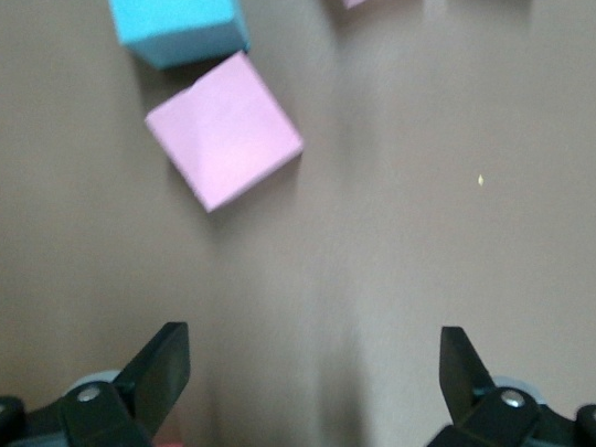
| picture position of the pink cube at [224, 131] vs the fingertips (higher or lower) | Higher |
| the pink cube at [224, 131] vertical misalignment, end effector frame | Up 8.6 cm |
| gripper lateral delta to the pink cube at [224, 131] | Left 5.2 cm |
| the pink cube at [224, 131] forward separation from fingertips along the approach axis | 6.8 cm |
